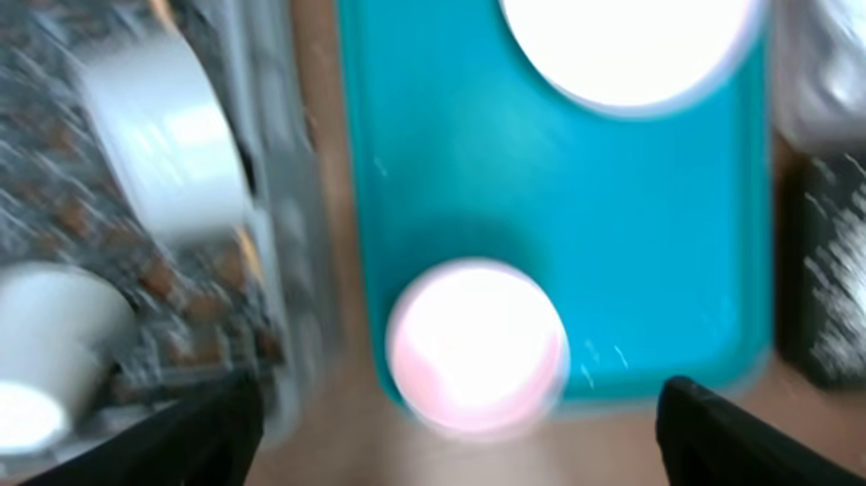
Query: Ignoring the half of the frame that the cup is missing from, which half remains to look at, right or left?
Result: left
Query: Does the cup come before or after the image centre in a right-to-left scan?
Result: after
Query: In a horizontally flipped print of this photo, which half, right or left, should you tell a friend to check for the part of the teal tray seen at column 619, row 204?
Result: left
